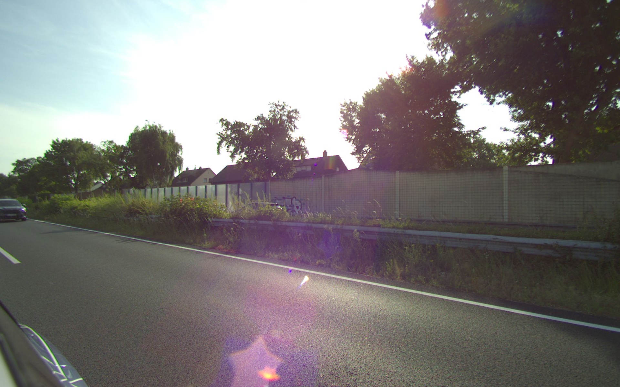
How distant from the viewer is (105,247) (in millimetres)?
10191

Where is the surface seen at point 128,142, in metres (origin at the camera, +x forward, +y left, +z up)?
(52.99, 29.04, 7.98)

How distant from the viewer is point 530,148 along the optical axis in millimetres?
19320

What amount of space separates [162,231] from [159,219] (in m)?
2.09

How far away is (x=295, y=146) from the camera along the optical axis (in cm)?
3876

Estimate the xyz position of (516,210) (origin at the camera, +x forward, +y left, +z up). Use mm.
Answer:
(16470, -10792, -895)

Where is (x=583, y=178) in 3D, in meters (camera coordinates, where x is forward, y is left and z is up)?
(14.88, -12.83, 0.62)

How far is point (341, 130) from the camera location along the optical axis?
87.4 ft

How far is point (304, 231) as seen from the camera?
9.36 meters

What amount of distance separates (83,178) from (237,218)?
277 feet

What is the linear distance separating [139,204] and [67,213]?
37.3ft

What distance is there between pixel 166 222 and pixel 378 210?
13.2 metres

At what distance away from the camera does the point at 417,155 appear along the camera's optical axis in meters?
24.8

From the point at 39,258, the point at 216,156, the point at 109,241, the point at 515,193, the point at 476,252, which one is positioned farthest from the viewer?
the point at 216,156

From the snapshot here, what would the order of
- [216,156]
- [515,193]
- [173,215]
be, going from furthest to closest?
[216,156], [515,193], [173,215]

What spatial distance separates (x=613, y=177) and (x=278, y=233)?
1513 cm

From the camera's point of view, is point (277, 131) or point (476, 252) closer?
point (476, 252)

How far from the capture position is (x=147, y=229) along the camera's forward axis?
1498cm

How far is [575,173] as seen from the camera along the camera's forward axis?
15.0 metres

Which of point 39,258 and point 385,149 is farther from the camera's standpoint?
point 385,149

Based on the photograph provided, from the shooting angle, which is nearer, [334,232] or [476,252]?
[476,252]

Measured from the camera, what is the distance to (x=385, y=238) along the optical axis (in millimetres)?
7799

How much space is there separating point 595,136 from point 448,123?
770cm
